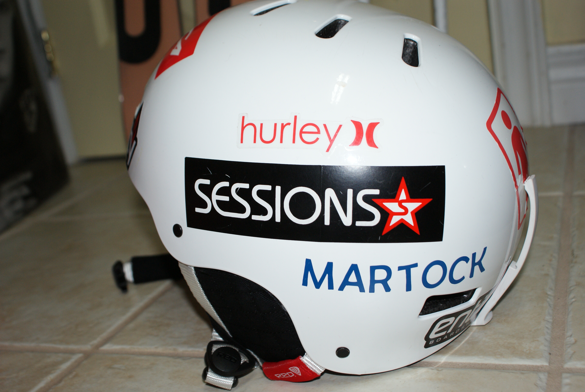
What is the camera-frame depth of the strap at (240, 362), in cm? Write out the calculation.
Opposite edges: (208, 345), (319, 375)
Physical span across the view ≈ 7.1 cm
Span in the image = √((319 - 208)² + (375 - 345)²) = 115 px
Focal length ≈ 730 px
Distance from the camera = focal length · physical span / span in the image = 730 · 7.1 / 115 = 45.1 cm
